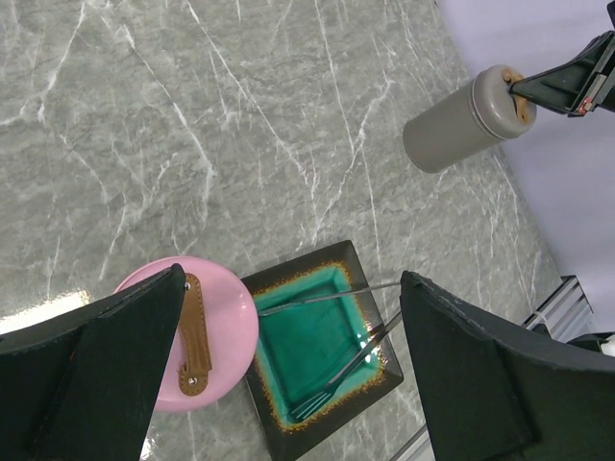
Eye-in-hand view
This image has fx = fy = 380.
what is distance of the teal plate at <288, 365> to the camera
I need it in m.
0.447 m
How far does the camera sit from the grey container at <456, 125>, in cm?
55.9 cm
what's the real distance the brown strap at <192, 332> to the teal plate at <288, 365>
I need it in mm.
222 mm
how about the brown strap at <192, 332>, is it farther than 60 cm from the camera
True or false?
false
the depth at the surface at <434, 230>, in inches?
25.2 in
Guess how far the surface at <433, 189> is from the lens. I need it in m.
0.661 m
